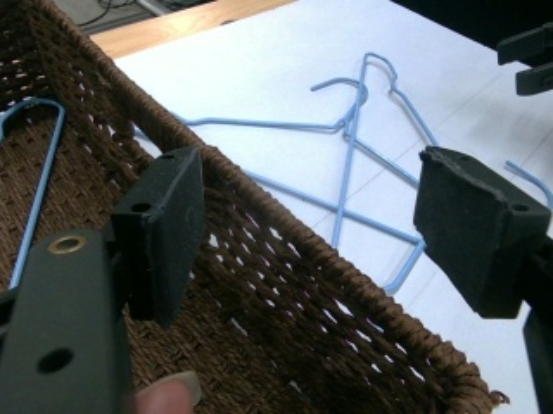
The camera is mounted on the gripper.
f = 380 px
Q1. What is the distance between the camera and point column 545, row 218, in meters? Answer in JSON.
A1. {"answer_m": 0.075}

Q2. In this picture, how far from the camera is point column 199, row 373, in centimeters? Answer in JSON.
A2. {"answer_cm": 21.6}

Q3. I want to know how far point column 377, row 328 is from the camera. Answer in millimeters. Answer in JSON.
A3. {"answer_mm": 140}

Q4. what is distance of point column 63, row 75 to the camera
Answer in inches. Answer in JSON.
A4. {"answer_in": 11.1}

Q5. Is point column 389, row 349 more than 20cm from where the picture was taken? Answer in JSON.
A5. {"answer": false}

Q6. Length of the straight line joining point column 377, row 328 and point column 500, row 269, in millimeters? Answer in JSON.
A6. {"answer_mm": 68}

